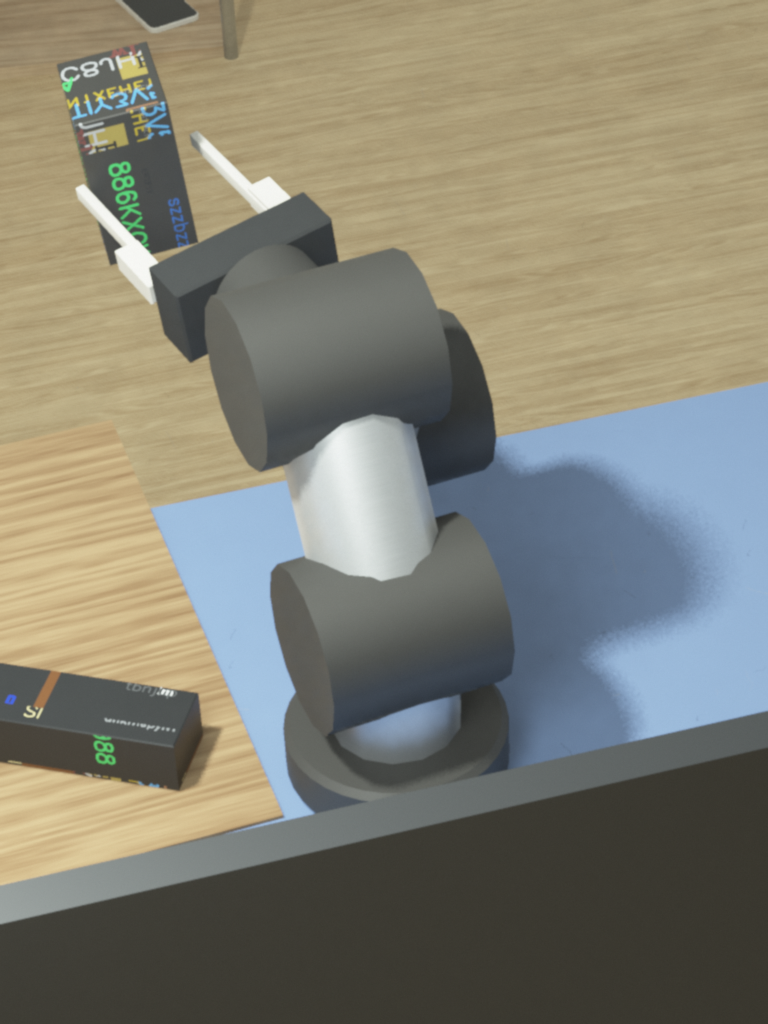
Operator: Pick the farther one: pixel (426,637) or pixel (15,523). Use a full sentence.
Robot: Of the two, pixel (426,637) and pixel (15,523), the farther is pixel (15,523).
Operator: Which of these two is further from the camera: pixel (401,785), the box at (129,147)? Use a full sentence.
Robot: Measured from the camera, the farther of pixel (401,785) and the box at (129,147) is the box at (129,147).
Operator: In this picture, how far from the camera is pixel (358,304) (metres)? Round it. Use a full sentence.
Robot: The z-distance from the camera to pixel (358,304) is 1.5 metres.
